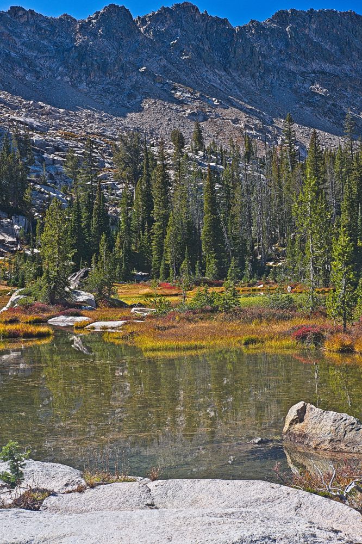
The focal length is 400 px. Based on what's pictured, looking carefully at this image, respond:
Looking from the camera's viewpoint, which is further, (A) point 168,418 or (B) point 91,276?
(B) point 91,276

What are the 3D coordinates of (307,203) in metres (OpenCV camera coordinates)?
(11.91, -6.43, 37.69)

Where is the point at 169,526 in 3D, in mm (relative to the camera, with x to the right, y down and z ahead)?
(-140, 3200, 5023)

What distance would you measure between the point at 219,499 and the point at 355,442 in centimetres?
428

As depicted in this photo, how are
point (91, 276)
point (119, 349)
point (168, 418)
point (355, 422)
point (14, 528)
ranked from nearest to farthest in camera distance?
point (14, 528), point (355, 422), point (168, 418), point (119, 349), point (91, 276)

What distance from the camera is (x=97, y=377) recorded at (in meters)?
17.2

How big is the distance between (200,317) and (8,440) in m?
23.2

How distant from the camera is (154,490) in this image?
22.6ft

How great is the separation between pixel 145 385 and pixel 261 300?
26.5 metres

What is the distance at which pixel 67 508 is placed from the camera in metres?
6.25

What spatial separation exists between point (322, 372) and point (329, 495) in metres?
11.1

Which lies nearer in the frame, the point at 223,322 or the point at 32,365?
the point at 32,365

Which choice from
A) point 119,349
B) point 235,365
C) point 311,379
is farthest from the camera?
point 119,349

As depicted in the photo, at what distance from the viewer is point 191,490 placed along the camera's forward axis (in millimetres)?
6863

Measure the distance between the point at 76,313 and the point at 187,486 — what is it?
34.1 meters

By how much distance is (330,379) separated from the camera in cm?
1597

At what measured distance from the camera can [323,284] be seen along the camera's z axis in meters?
59.5

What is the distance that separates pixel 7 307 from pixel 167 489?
40.8m

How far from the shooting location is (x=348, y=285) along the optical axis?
25.8 m

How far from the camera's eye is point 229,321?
102 ft

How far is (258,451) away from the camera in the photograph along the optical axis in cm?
923

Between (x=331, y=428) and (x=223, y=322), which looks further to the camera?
(x=223, y=322)

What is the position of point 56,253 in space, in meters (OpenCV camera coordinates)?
(-14.20, -2.14, 45.72)
